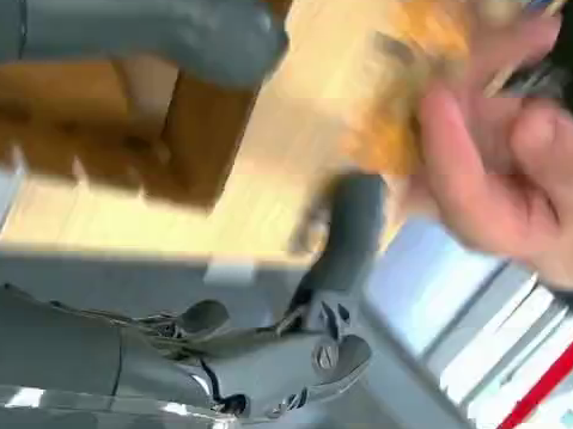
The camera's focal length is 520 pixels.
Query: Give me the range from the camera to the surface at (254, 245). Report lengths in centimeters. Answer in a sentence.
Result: In this image, the depth of the surface at (254, 245) is roughly 51.1 centimeters.
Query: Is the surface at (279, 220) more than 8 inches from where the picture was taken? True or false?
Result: true
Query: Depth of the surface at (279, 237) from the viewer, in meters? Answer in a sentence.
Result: The camera is separated from the surface at (279, 237) by 0.525 meters.
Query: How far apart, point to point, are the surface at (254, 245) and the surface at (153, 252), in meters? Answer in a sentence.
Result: The Euclidean distance from the surface at (254, 245) to the surface at (153, 252) measures 0.108 meters.
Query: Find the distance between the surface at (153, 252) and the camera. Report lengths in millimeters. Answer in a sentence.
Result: Relative to the camera, the surface at (153, 252) sits at a depth of 438 millimeters.
